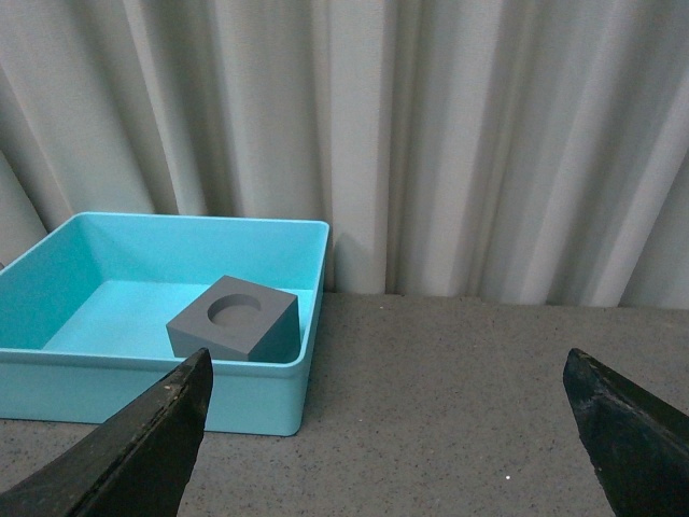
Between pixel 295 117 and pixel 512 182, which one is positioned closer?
pixel 295 117

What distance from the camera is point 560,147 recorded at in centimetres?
46.0

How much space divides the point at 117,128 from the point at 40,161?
116mm

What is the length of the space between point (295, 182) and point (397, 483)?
342 mm

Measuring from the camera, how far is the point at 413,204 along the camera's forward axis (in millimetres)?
537

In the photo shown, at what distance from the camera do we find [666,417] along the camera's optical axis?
2.94 inches

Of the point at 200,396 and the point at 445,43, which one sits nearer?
the point at 200,396

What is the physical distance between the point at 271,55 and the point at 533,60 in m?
0.273

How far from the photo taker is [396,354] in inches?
18.80

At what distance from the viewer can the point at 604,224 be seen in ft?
1.725

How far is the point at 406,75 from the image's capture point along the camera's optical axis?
1.483 feet

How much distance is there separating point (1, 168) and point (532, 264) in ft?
2.139

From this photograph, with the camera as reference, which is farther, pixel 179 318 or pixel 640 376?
pixel 640 376

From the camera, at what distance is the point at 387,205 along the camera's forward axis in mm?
513

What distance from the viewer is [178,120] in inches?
18.59

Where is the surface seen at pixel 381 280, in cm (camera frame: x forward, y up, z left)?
(57.3, -2.3, -4.8)

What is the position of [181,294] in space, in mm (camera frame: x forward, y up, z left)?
(560, -41, 215)

